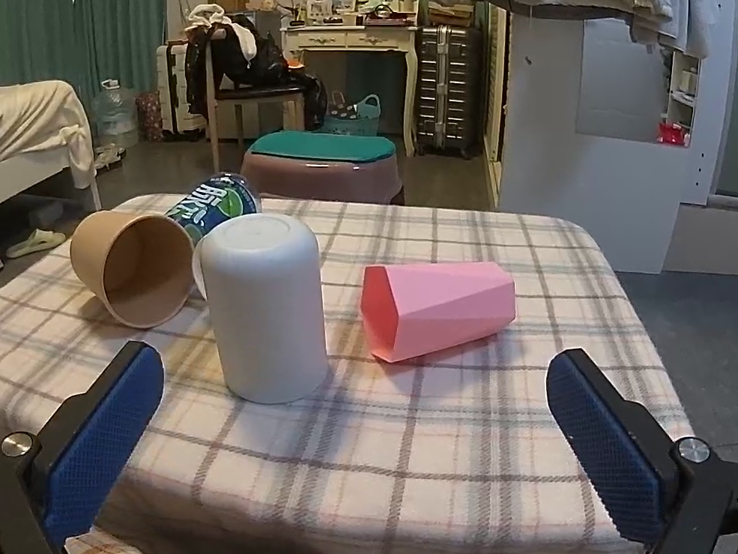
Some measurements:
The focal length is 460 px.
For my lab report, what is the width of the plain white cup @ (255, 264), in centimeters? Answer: Roughly 6.5 centimeters
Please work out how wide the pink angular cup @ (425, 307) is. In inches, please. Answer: Roughly 2.3 inches
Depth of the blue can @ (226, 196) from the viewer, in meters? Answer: Roughly 0.421 meters
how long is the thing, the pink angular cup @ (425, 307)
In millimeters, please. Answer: Roughly 108 millimeters
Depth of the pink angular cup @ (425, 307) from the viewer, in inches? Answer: Roughly 10.9 inches
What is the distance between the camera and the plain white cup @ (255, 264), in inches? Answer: Roughly 9.3 inches
